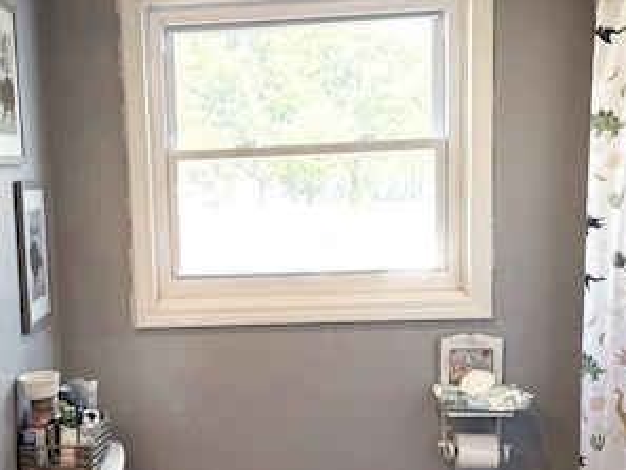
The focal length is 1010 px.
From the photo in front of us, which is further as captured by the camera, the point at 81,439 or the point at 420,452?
the point at 420,452

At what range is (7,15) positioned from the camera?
2.36 m

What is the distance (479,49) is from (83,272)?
1.26m

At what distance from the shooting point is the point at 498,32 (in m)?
2.85

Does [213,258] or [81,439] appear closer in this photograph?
[81,439]

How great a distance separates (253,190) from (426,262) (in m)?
0.54

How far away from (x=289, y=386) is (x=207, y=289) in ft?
1.21

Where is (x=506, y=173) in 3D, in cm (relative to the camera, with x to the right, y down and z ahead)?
(53, -17, 289)

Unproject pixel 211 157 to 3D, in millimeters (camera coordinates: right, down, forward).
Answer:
(-294, -225, 2921)

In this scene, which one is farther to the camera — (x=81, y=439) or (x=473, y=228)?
(x=473, y=228)

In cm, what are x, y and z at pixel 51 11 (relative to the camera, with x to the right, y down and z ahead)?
(-73, -62, 278)

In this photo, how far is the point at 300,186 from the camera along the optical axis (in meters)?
2.95

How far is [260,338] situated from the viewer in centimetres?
289

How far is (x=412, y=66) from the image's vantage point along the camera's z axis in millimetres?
2942

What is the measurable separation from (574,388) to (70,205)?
60.0 inches

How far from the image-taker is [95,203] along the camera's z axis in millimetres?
2839

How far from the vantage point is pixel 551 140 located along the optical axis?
2891 mm

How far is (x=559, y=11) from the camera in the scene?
9.41 ft

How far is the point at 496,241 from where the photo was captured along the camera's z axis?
9.50ft

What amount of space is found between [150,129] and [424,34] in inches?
32.1

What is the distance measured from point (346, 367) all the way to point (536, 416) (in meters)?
0.56
